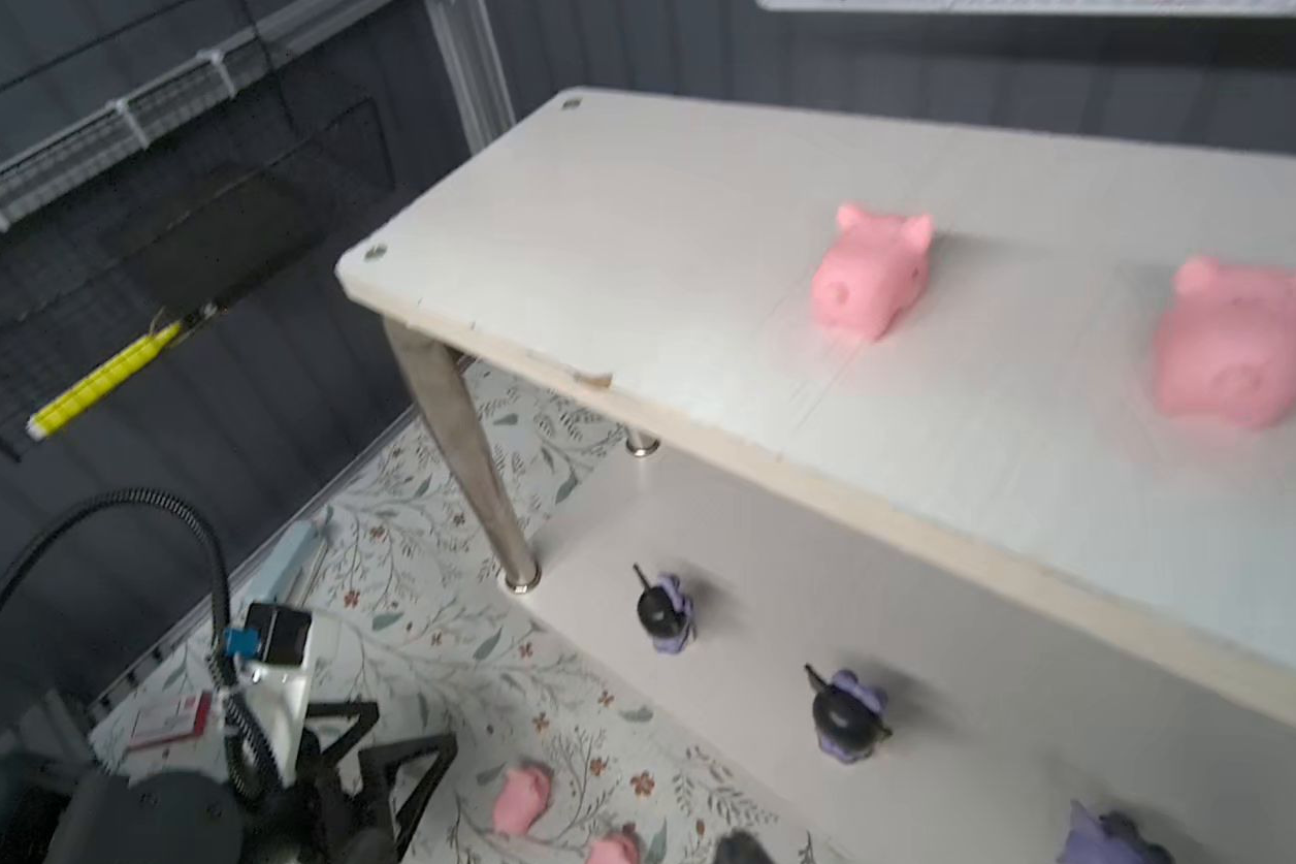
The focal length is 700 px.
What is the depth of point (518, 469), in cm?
73.5
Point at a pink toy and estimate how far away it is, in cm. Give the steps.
Pixel: (1241, 325)
Endpoints: (1233, 423), (1259, 267)
Apparent span = √((1259 - 1233)² + (423 - 267)²) = 158 px
Real span ≈ 3.9 cm
Distance from the camera = focal length · real span / apparent span = 700 · 3.9 / 158 = 17.3 cm
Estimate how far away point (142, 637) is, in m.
0.750
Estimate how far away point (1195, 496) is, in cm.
17.1
